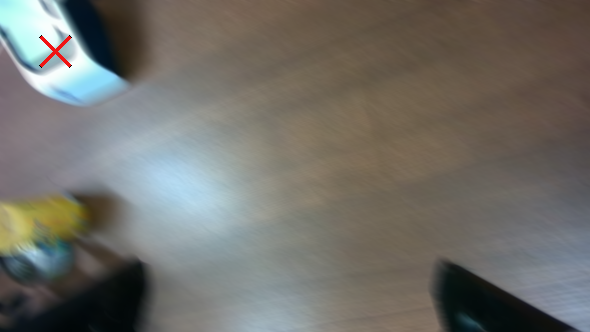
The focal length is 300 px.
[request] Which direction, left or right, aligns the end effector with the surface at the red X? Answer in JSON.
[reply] {"result": "left"}
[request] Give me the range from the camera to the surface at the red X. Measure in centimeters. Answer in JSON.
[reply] {"result_cm": 32.2}
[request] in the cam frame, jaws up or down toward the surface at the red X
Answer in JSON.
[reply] {"result": "up"}
